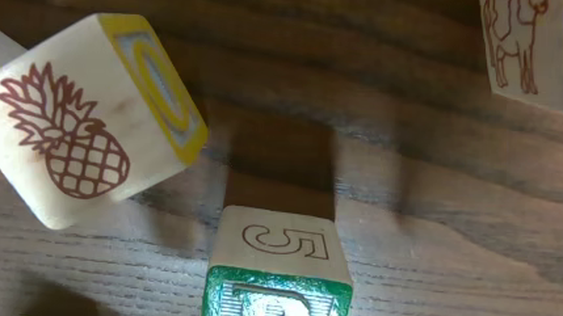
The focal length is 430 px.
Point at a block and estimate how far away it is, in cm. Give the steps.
Pixel: (82, 116)
Opposite edges: (41, 44), (128, 197)
Size in pixels = sqrt((128 - 41)^2 + (197 - 44)^2) = 176 px
Real size: about 2.9 cm
Depth = focal length * real size / size in pixels = 430 * 2.9 / 176 = 7.1 cm
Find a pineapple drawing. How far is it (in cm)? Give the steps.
Pixel: (87, 160)
Opposite edges: (28, 72), (100, 195)
Size in pixels = sqrt((100 - 28)^2 + (195 - 72)^2) = 143 px
Real size: about 2.3 cm
Depth = focal length * real size / size in pixels = 430 * 2.3 / 143 = 6.9 cm
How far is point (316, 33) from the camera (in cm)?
9.6
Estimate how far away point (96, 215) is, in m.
0.11
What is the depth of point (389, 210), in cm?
11.3
